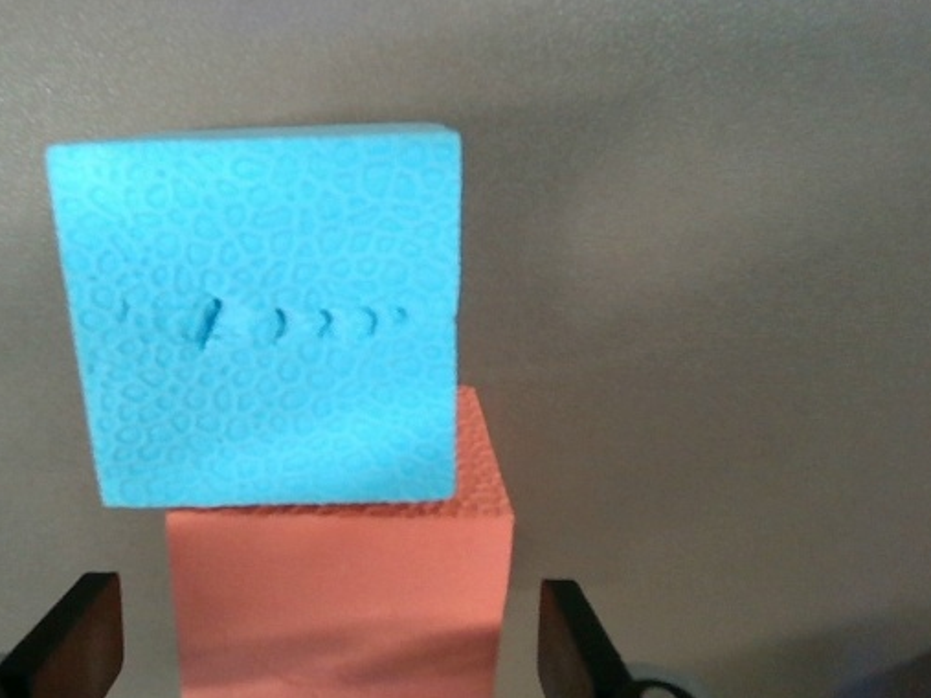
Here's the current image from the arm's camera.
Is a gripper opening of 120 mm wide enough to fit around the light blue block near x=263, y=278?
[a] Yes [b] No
[a]

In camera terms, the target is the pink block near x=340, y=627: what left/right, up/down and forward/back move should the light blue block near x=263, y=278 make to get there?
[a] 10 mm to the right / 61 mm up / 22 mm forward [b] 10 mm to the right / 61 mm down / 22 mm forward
[b]

